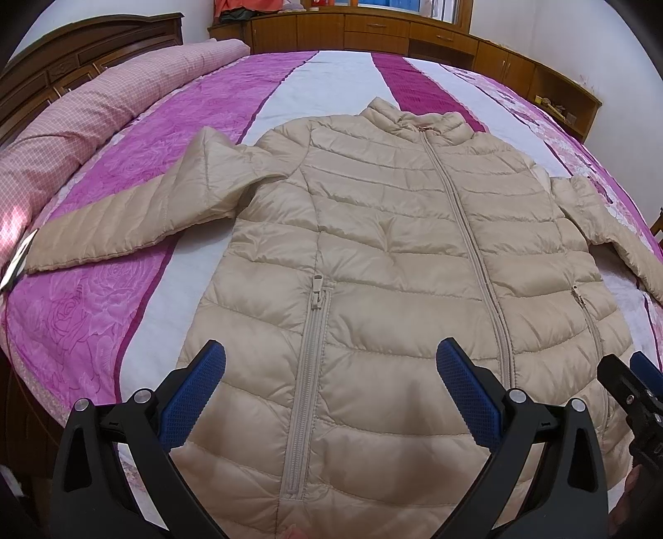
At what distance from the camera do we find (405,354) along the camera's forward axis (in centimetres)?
14.5

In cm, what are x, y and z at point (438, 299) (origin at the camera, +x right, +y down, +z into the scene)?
(7.6, 2.0, 16.8)

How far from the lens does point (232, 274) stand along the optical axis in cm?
18.1

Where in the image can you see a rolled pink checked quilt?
(83,116)

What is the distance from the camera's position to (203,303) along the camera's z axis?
16.6 cm

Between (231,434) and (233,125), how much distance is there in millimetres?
470

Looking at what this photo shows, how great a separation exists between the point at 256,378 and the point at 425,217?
0.641 ft

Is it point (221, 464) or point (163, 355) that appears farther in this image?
point (163, 355)

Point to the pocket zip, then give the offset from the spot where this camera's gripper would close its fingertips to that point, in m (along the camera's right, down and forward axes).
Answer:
[308,373], offset (-0.012, 0.025, 0.013)

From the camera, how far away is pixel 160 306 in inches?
7.07

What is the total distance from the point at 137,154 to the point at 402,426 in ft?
1.908

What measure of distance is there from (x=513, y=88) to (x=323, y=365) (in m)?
2.508

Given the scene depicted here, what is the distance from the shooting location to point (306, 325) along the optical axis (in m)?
0.161

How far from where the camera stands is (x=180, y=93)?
1.994ft

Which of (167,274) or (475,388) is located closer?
(475,388)

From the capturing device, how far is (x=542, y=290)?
16.8 cm

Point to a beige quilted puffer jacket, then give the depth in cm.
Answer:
(394, 248), 20.0 cm

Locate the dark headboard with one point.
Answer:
(62, 62)

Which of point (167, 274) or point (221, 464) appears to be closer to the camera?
point (221, 464)

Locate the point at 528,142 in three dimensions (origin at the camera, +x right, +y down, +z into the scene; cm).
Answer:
(45.8, -29.8, 39.7)

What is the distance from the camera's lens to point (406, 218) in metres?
0.223
